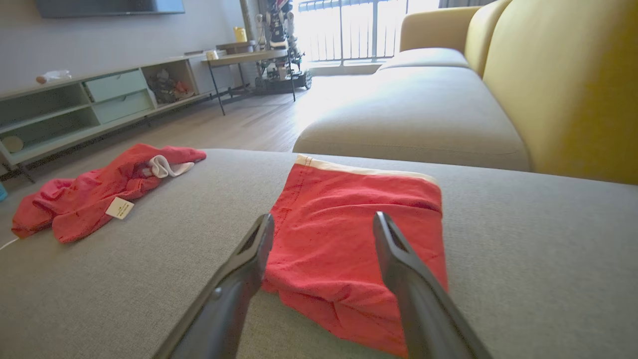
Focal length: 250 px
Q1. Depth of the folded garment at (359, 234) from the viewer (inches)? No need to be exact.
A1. About 8 in from the camera.

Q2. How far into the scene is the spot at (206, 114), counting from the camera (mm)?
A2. Roughly 2427 mm.

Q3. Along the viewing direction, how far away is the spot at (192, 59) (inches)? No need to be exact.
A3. 90 in from the camera.

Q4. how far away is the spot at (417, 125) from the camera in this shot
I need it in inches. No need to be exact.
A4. Roughly 24 in.

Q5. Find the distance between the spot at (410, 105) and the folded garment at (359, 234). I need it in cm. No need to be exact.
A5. Looks like 65 cm.

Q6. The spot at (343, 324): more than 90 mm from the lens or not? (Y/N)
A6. Y

